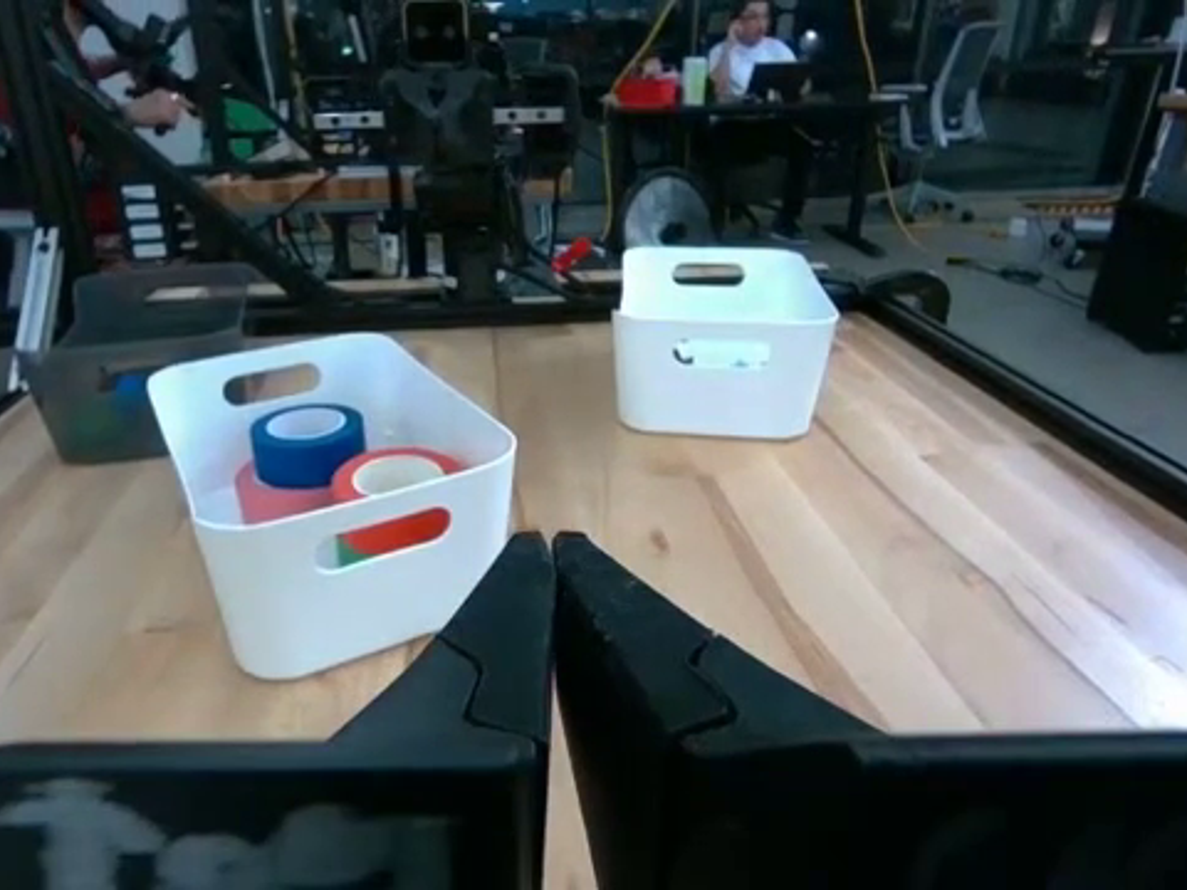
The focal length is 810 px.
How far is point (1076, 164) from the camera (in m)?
4.489
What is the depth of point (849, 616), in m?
0.359
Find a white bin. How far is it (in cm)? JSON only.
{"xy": [320, 606], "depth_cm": 31.9}
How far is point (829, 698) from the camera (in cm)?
31.4
